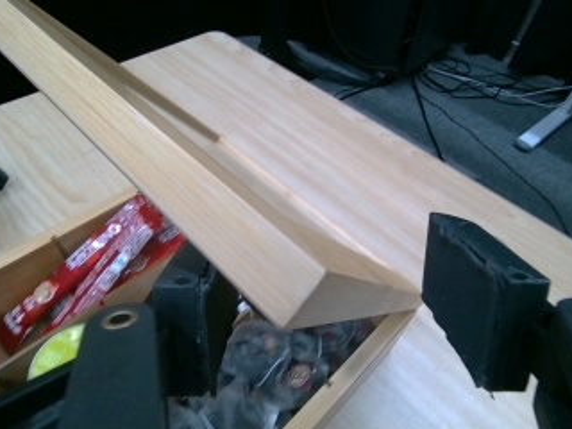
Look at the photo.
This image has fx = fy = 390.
What's the z-distance of pixel column 243, row 365 from the camera, in centimetres? Return JSON. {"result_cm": 24.2}
the depth at pixel column 556, row 68, in centimetres? Return JSON. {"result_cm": 178.9}
Find any dark packets. Give the pixel, then the depth in centimetres. Return JSON. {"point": [279, 367], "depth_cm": 24.3}
